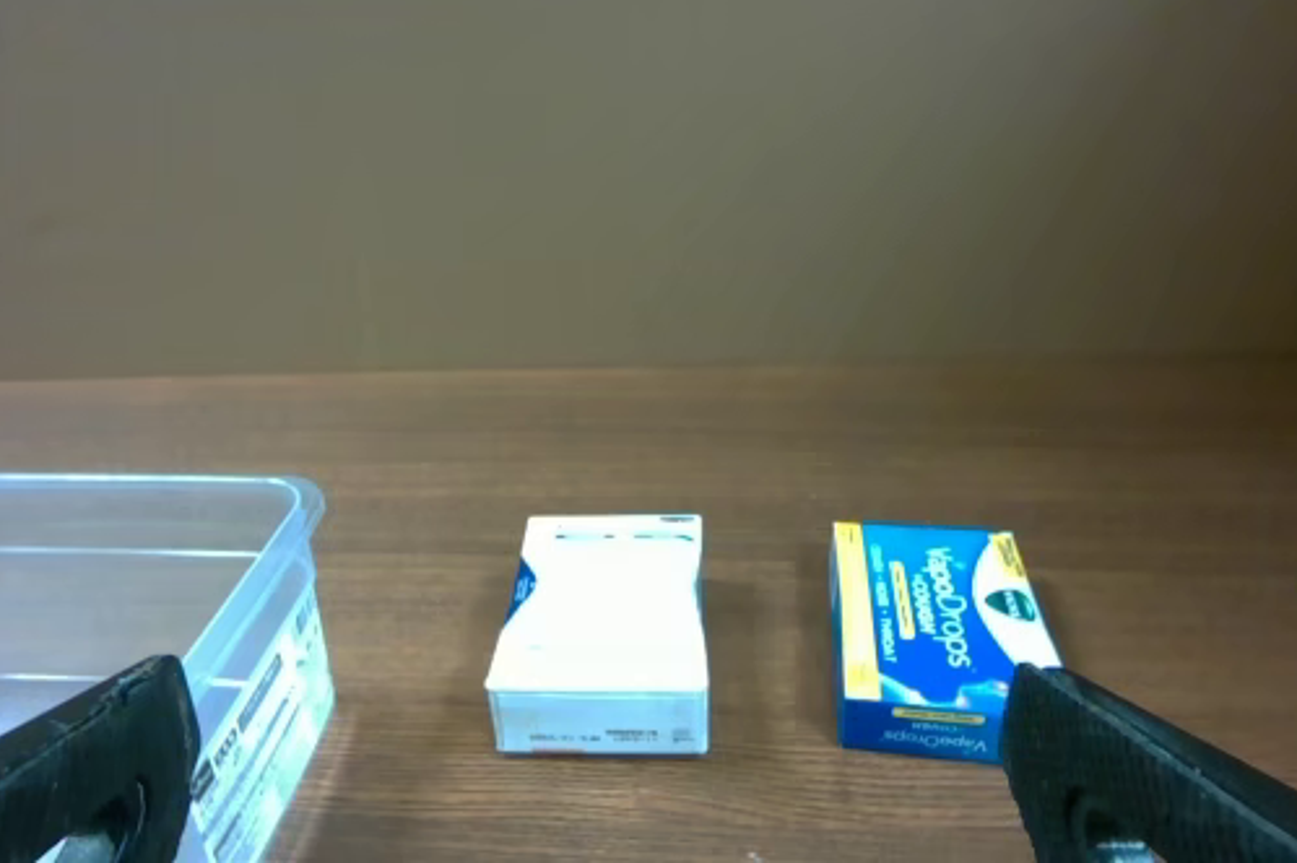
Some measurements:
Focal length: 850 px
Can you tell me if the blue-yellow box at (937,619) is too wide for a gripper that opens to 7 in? No.
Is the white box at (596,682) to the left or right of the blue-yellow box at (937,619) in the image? left
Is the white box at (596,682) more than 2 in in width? Yes.
